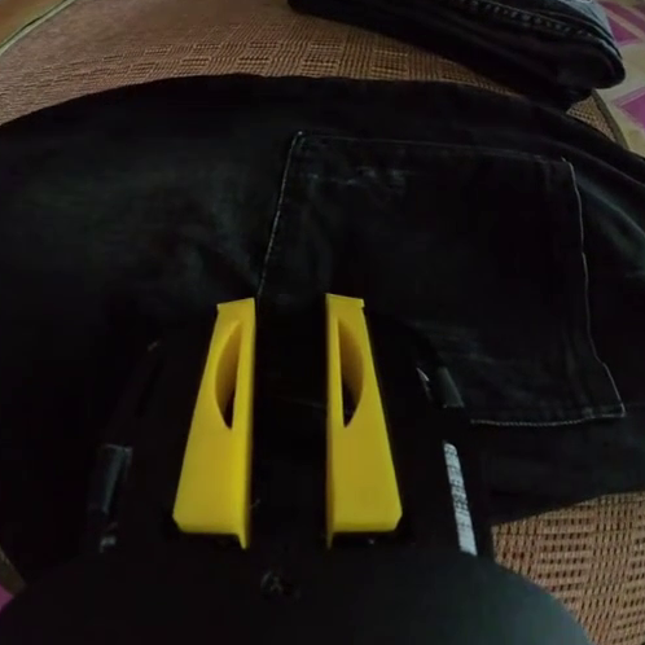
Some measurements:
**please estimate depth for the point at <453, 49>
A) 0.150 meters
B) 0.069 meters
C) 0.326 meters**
C

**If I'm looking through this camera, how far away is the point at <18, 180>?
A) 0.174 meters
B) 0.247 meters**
B

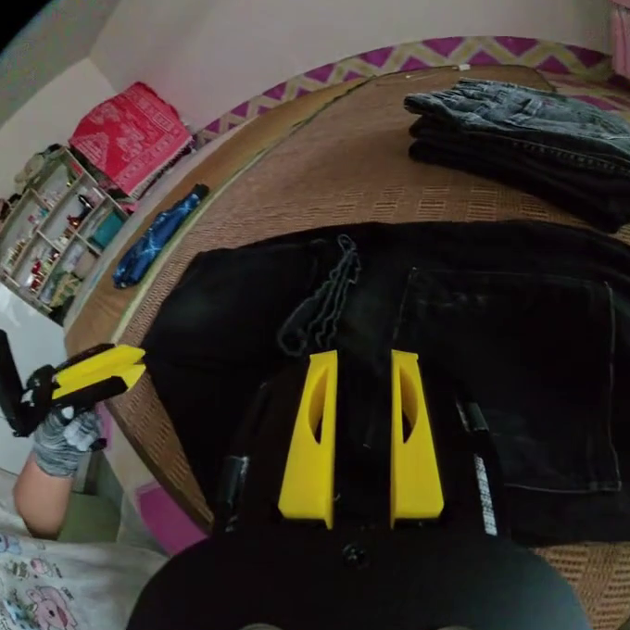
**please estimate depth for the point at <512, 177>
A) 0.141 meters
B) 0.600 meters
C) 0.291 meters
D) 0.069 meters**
C

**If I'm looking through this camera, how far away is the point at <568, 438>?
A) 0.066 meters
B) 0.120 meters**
B

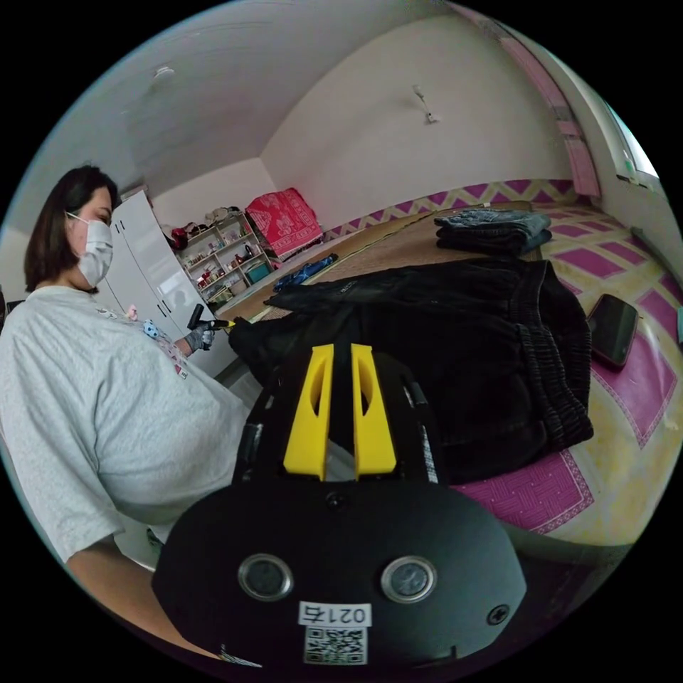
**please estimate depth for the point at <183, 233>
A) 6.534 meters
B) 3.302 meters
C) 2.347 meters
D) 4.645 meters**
C

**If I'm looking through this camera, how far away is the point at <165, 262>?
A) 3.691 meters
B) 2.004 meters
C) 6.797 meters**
B

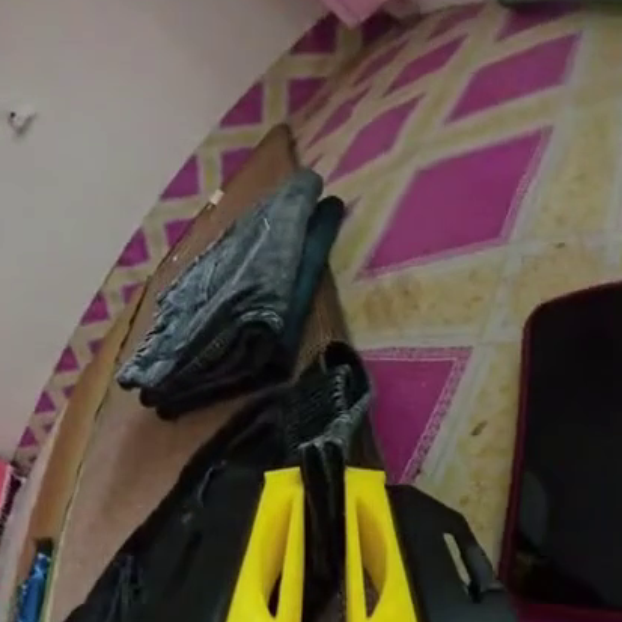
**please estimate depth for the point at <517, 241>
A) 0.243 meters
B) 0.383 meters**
B

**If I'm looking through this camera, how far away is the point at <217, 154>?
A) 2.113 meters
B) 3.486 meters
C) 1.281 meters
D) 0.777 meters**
A

